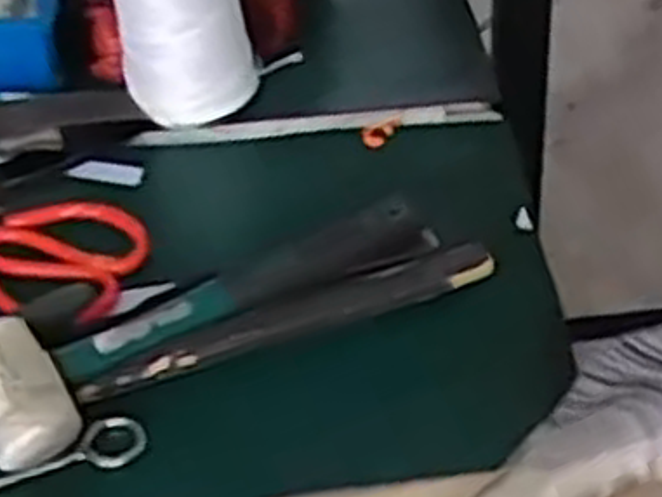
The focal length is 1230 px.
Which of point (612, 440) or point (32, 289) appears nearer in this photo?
point (612, 440)

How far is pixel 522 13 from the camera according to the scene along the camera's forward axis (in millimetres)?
1146

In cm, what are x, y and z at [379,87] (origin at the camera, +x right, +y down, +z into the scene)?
(3.7, -11.9, 92.7)

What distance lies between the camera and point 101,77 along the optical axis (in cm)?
87.9

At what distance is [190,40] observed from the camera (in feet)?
2.585

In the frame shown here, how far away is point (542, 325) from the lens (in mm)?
727

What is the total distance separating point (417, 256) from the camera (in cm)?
72.9

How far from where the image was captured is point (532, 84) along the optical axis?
1174 millimetres

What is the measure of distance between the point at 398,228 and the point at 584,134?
1151mm

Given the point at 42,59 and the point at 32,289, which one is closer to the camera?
the point at 32,289

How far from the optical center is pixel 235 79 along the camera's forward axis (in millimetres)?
823

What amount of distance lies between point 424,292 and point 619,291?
1.036 m

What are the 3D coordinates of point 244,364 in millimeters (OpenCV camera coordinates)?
(-48, 64, 685)

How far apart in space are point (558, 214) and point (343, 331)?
3.418 ft

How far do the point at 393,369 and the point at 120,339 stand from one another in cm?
15.9

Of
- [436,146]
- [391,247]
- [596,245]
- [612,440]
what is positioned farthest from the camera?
[596,245]

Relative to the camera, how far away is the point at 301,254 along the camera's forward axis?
0.710 meters

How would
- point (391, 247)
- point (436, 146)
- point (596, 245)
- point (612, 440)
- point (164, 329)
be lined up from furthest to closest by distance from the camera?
point (596, 245) > point (436, 146) > point (391, 247) > point (164, 329) > point (612, 440)

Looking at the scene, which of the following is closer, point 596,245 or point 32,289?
point 32,289

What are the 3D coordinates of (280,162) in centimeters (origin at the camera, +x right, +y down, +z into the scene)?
(-3.2, -5.5, 80.2)

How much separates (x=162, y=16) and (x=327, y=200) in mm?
151

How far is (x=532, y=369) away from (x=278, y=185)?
0.665 ft

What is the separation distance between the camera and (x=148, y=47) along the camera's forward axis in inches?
30.74
